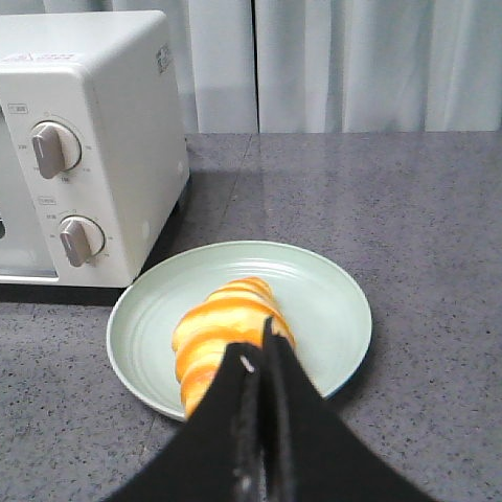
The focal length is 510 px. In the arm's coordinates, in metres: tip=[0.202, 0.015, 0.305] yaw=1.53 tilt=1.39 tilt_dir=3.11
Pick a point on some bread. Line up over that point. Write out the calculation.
Bread: pixel (222, 319)
Spot straight below the gripper: below the picture
Offset right in the picture ≈ -0.031 m
Offset up in the picture ≈ 0.172 m
Picture right, in the arm's axes = (cos(yaw), sin(yaw)) = (cos(1.53), sin(1.53)) = (0.041, 0.999)
Picture up, in the arm's axes = (-sin(yaw), cos(yaw)) = (-0.999, 0.041)
Move = offset right × picture right + offset up × picture up = -0.031 × (0.041, 0.999) + 0.172 × (-0.999, 0.041) = (-0.173, -0.024) m
New position = tip + move = (0.202, 0.015) + (-0.173, -0.024) = (0.029, -0.009) m
Distance to move = √((-0.173)² + (-0.024)²) = 0.175 m
Lined up before the move (within 0.02 m)? 0.175 ≥ 0.02, so no
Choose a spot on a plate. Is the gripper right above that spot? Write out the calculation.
Plate: pixel (336, 298)
Spot straight below the gripper: below the picture
Offset right in the picture ≈ 0.052 m
Offset up in the picture ≈ 0.248 m
Picture right, in the arm's axes = (cos(yaw), sin(yaw)) = (cos(1.53), sin(1.53)) = (0.041, 0.999)
Picture up, in the arm's axes = (-sin(yaw), cos(yaw)) = (-0.999, 0.041)
Move = offset right × picture right + offset up × picture up = 0.052 × (0.041, 0.999) + 0.248 × (-0.999, 0.041) = (-0.246, 0.062) m
New position = tip + move = (0.202, 0.015) + (-0.246, 0.062) = (-0.044, 0.077) m
Distance to move = √((-0.246)² + 0.062²) = 0.254 m
Lined up (within 0.02 m)? 0.254 ≥ 0.02, so no
